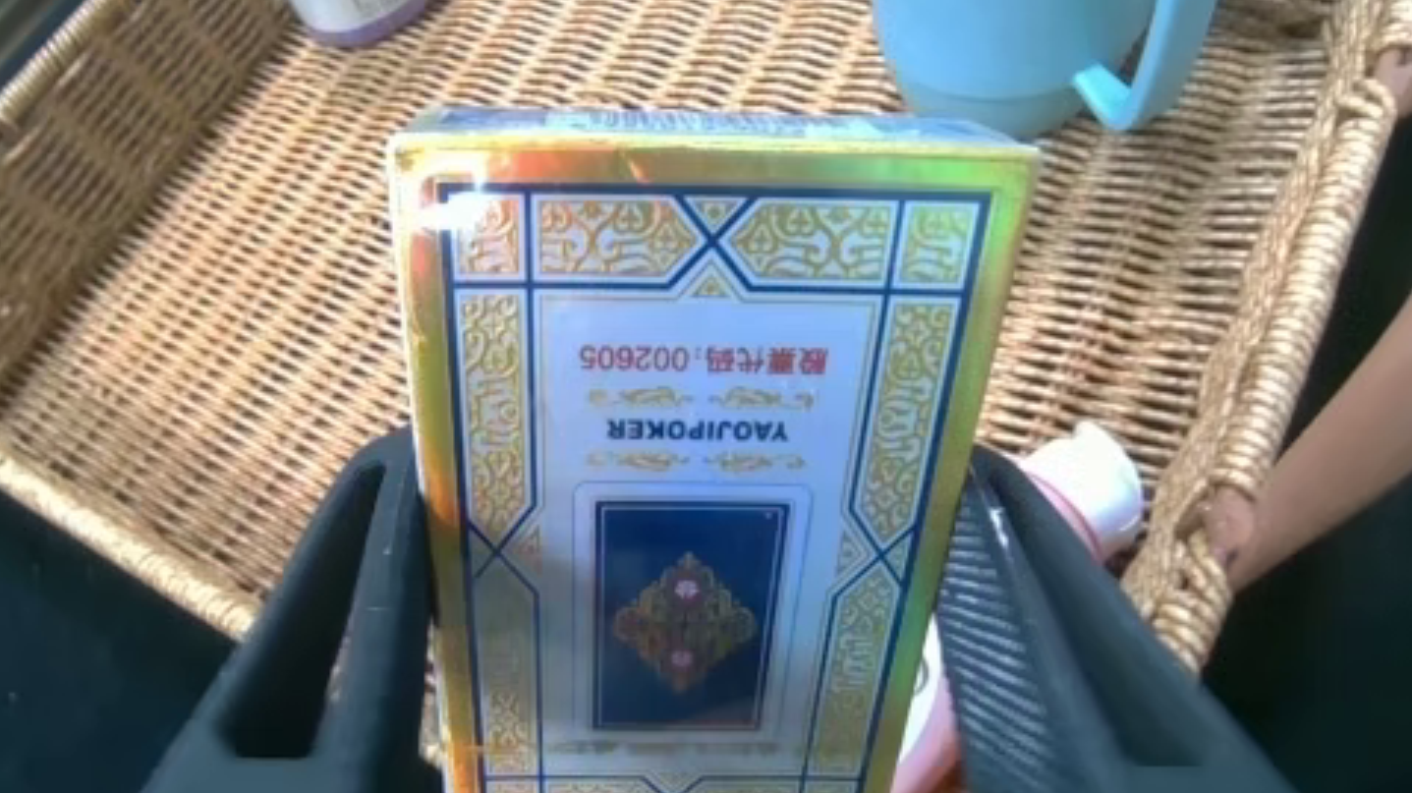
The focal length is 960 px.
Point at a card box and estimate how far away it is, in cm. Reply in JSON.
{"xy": [703, 467], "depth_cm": 11.5}
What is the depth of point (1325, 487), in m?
0.135
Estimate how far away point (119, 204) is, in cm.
36.2
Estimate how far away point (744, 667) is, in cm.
12.9
